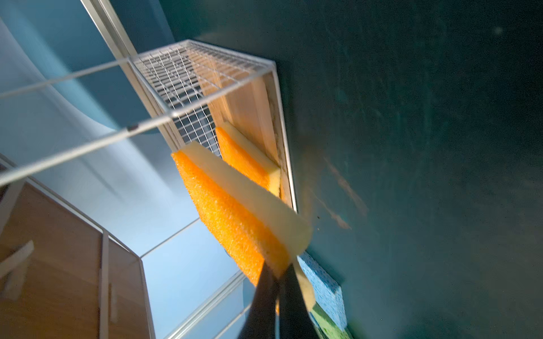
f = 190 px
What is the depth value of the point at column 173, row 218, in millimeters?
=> 543 mm
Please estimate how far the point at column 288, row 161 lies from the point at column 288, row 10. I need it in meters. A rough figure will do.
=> 0.12 m
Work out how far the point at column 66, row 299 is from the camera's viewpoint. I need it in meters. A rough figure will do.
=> 0.19 m
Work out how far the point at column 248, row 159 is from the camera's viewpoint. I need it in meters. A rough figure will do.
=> 0.21 m
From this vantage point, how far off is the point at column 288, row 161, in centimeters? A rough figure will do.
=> 19 cm
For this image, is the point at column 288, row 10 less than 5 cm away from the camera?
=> No
